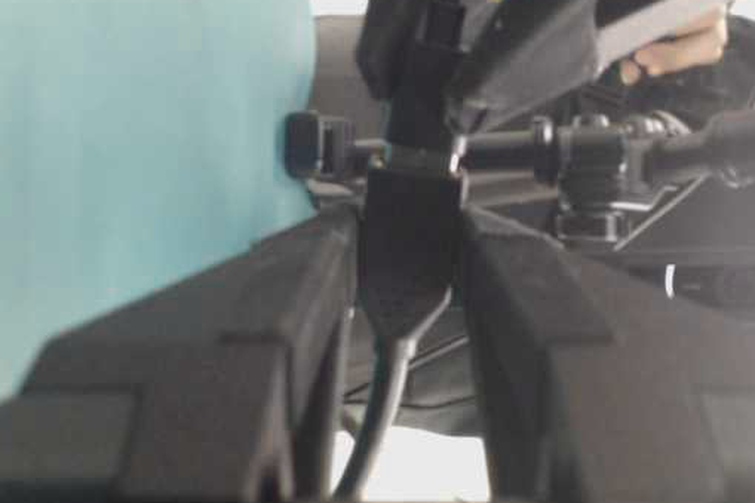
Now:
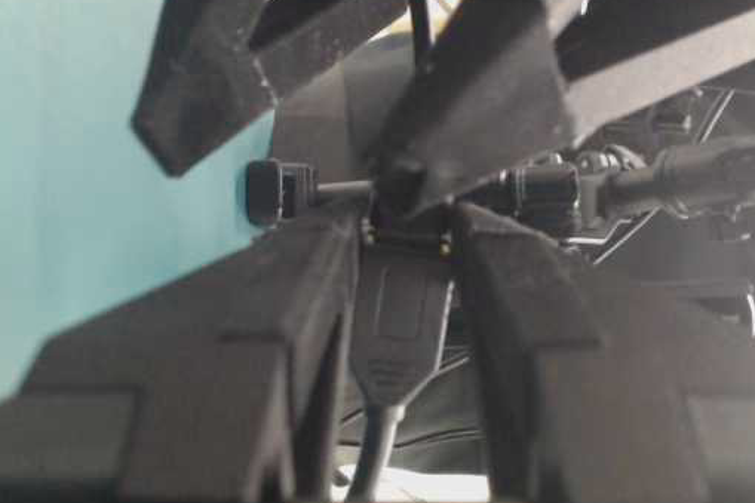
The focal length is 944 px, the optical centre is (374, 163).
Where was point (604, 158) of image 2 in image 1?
[650, 123]
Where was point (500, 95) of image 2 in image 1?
moved
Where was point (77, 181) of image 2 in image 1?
[120, 119]
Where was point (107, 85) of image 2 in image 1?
[151, 22]
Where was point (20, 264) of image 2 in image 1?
[60, 200]
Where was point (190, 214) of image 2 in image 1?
[230, 163]
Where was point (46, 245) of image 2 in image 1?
[87, 182]
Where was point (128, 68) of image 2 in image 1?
[172, 7]
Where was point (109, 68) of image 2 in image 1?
[153, 5]
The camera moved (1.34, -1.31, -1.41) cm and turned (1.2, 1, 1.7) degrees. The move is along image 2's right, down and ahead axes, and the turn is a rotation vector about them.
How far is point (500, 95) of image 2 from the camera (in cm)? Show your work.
In image 1: it moved, so can't triangulate
Estimated depth ≈ 11.6 cm
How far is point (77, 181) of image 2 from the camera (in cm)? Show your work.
In image 1: (120, 119)
Lens distortion: small
With the camera's turn undone = (120, 119) rotated by (-1.2, -1, -1.7) degrees = (102, 146)
Shift in y = 146 − 181 = -35 px
Pixels from centre = 146 − 163 = -17 px
Depth = (focal length × move down − pixels from centre × move ahead) / shift = (944 × (-1.31) − (-17) × (-1.41)) / (-35) = (-1236.64 − 23.97) / (-35) = -1260.61 / (-35) = 36.0 cm
